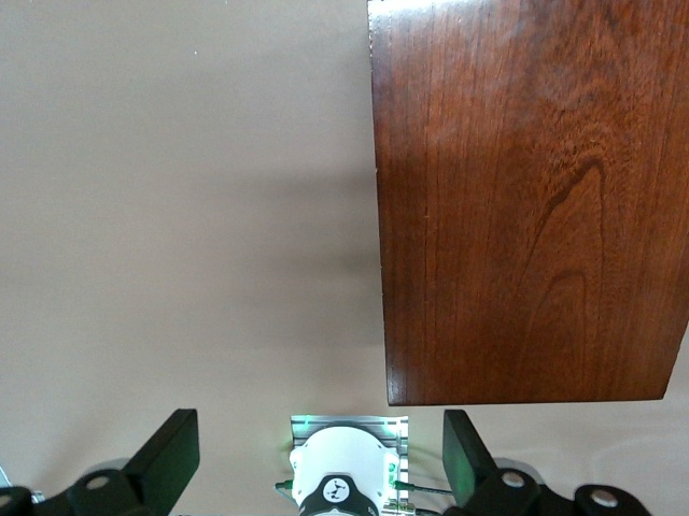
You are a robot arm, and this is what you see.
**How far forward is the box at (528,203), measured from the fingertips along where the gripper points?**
15.4 cm

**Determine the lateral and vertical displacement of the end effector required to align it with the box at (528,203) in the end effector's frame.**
right: 14.4 cm, then up: 9.3 cm

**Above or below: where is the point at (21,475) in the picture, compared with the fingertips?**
below

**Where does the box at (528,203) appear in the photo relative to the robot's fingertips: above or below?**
above

